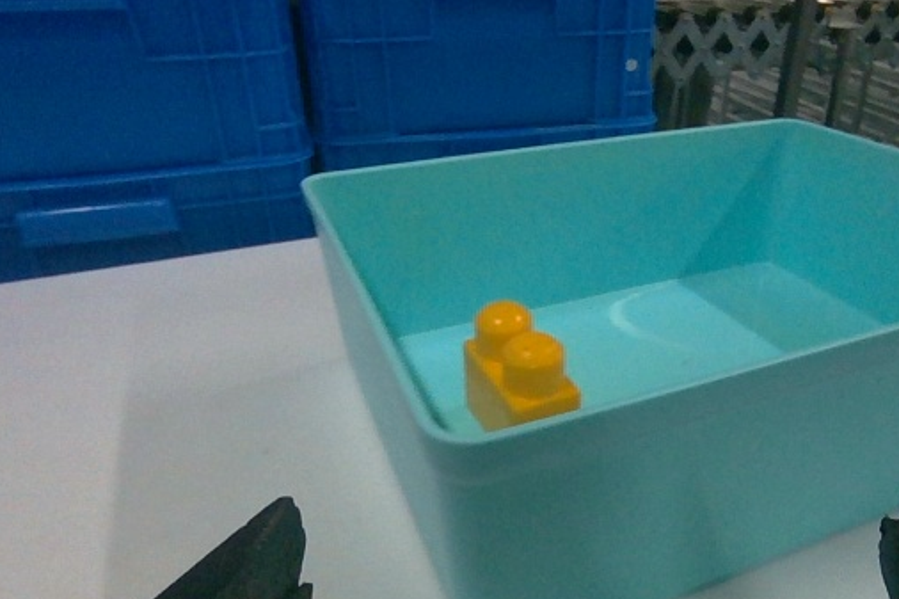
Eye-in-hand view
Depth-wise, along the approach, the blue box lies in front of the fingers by 9.2 cm.
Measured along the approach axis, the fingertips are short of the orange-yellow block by 16.5 cm.
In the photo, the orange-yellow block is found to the left of the gripper.
